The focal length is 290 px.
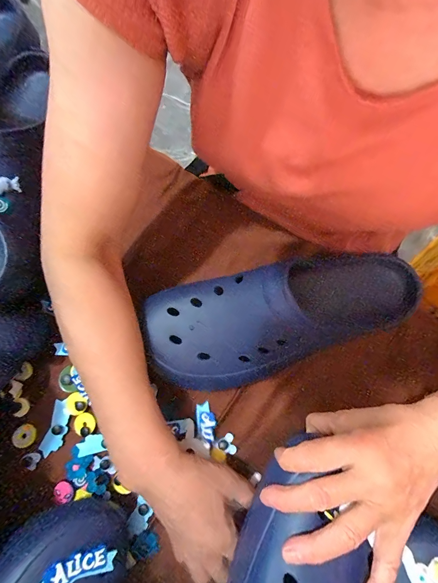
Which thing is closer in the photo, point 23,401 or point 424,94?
point 424,94

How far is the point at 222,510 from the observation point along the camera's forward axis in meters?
0.256

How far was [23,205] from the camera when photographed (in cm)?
31.5

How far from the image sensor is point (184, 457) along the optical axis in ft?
0.841

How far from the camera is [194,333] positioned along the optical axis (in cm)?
28.5

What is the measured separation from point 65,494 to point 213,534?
175mm

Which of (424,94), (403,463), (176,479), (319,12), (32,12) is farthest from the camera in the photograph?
(32,12)

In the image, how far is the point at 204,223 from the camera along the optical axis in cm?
37.1

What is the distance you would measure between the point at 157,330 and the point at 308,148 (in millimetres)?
210

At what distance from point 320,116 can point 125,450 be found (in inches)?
11.77

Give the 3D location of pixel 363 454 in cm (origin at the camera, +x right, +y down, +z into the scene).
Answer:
(10.4, 11.8, 20.9)

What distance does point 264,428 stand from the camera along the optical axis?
0.324 meters

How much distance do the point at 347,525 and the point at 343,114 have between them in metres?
0.283

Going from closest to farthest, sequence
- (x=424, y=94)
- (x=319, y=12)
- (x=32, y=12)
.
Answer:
(x=319, y=12) → (x=424, y=94) → (x=32, y=12)

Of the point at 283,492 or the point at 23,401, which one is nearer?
the point at 283,492

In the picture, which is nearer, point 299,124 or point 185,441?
point 299,124

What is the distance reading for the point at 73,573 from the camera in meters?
0.239

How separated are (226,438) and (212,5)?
359 mm

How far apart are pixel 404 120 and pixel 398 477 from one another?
0.246 meters

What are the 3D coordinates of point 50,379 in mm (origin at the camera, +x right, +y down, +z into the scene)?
(-202, 105, 348)

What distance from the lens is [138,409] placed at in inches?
9.86

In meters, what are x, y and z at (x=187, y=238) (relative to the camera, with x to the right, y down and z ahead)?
(-0.040, -0.067, 0.368)

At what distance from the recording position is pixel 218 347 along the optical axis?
0.296m
